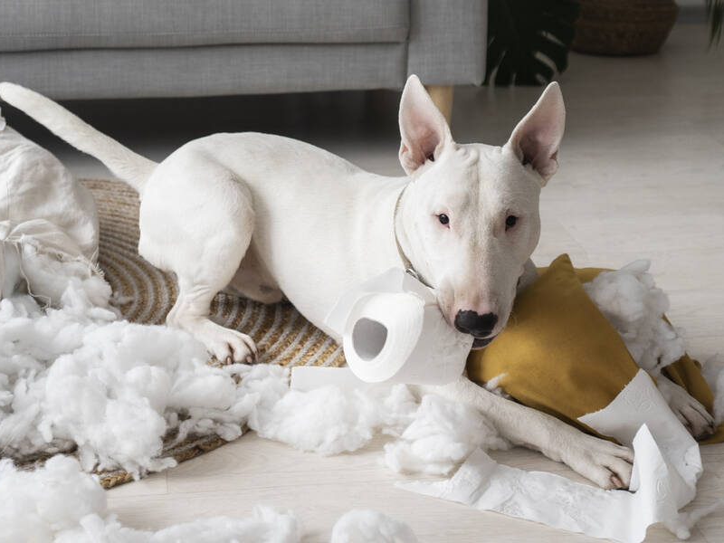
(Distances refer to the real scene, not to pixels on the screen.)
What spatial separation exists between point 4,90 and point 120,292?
49cm

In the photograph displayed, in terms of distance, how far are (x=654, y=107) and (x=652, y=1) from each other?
91 centimetres

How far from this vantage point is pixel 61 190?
221cm

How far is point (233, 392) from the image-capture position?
1.68 m

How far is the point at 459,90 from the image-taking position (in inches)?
158

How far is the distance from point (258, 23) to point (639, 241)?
1.19 meters

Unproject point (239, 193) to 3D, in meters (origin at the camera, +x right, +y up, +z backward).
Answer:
(-0.23, 0.14, -1.87)

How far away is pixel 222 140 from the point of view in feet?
6.57

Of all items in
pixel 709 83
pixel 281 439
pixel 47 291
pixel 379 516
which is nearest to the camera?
pixel 379 516

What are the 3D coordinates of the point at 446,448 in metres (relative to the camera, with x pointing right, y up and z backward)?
(0.13, -0.27, -1.52)

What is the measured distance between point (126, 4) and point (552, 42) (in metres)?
1.86

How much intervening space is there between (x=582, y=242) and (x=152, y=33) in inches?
50.6

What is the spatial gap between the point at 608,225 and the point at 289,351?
3.49 ft

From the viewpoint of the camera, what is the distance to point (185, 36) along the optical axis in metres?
2.78

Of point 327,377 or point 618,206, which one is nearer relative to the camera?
point 327,377

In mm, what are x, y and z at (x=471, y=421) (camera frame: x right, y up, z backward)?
(169, -232, -1561)

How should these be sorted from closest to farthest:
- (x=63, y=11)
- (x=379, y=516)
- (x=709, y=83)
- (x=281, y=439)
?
(x=379, y=516) < (x=281, y=439) < (x=63, y=11) < (x=709, y=83)

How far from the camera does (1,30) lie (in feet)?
8.79

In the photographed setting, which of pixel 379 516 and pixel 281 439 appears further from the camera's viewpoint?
pixel 281 439

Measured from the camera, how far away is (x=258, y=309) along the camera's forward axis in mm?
2106

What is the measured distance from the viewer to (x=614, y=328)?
5.52ft

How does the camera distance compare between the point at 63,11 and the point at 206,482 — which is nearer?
the point at 206,482

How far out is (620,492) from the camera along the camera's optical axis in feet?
4.80
